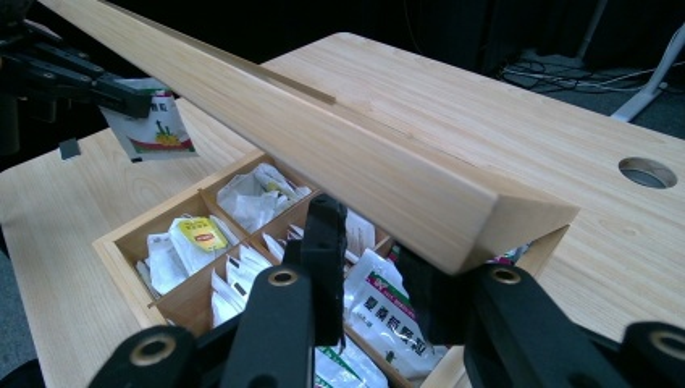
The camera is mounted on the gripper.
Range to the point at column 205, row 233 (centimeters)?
about 25.6 centimeters
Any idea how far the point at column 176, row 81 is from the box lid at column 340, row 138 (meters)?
about 0.058 meters
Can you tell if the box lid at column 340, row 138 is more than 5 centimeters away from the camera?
yes
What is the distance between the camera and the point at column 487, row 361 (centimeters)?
about 7.0 centimeters
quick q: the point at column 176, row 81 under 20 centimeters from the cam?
yes
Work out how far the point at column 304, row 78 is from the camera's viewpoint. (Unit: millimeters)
about 555 millimeters
